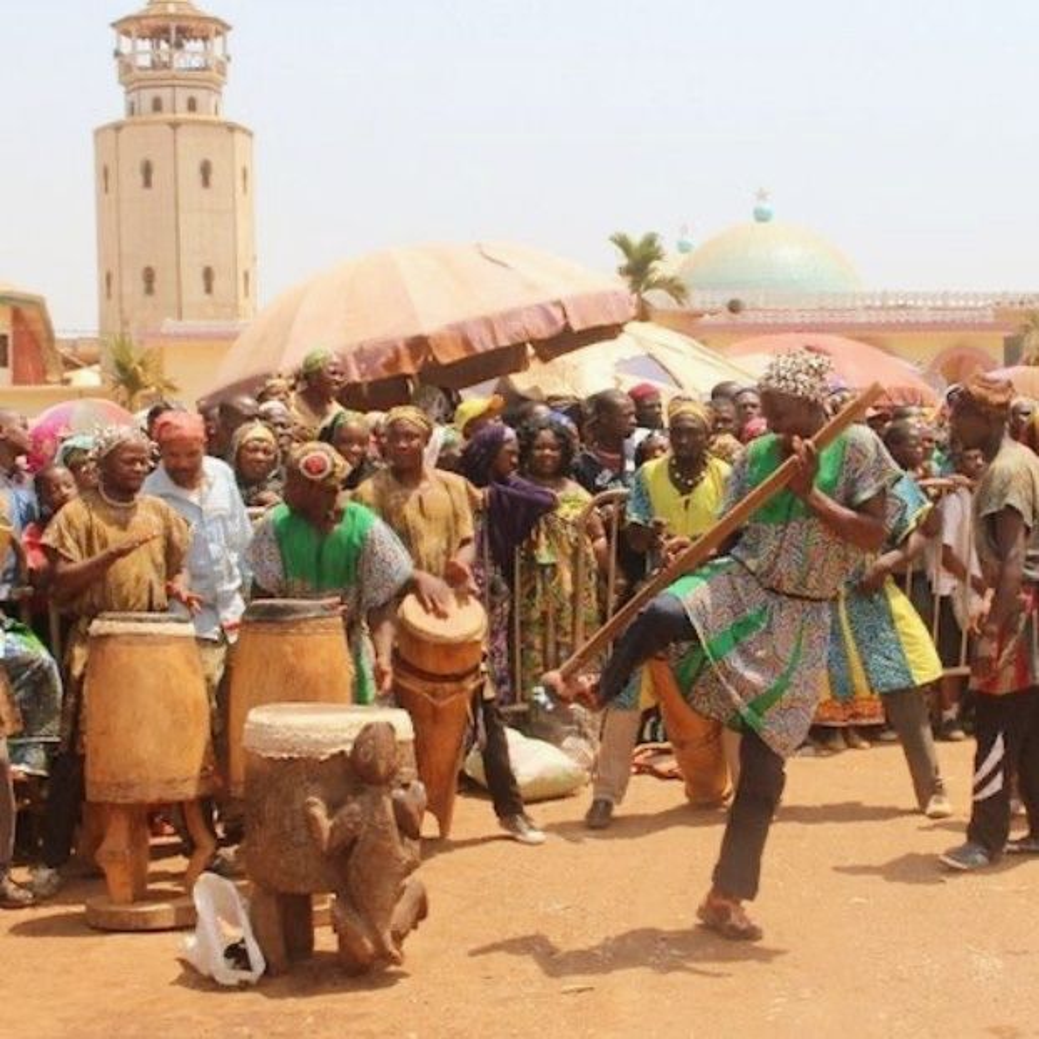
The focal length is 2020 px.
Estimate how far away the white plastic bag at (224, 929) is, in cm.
570.7
